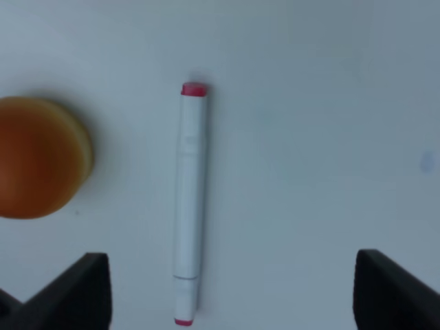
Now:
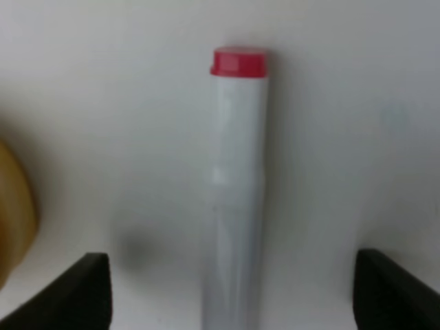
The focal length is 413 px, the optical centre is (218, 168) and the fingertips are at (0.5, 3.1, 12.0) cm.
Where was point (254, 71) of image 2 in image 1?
[199, 93]
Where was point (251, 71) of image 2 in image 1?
[198, 93]
